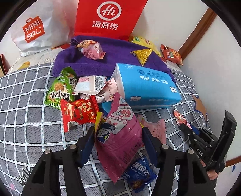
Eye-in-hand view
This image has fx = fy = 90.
the red packet at pixel (78, 113) further than 5 centimetres from cam Answer: Yes
Range to the large pink snack bag at pixel (120, 135)? Answer in a sentence. Answer: The estimated depth of the large pink snack bag at pixel (120, 135) from the camera is 9.2 centimetres.
Find the real distance, not the image one, between the large pink snack bag at pixel (120, 135) and the blue tissue pack at pixel (146, 87). Reply in plain English. Answer: Straight-line distance, the large pink snack bag at pixel (120, 135) to the blue tissue pack at pixel (146, 87): 10.3 centimetres.
